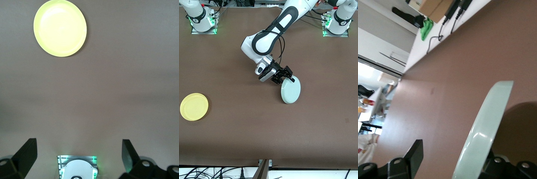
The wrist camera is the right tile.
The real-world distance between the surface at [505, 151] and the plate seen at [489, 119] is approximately 14 centimetres.
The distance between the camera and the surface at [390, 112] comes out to 107 centimetres.
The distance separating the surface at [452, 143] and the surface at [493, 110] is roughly 26 centimetres.
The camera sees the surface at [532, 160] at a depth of 20 centimetres.
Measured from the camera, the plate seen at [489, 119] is 13 centimetres away.
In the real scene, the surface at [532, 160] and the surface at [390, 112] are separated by 103 centimetres, point to point.
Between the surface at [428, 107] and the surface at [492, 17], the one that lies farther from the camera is the surface at [428, 107].
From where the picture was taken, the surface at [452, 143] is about 37 centimetres away.
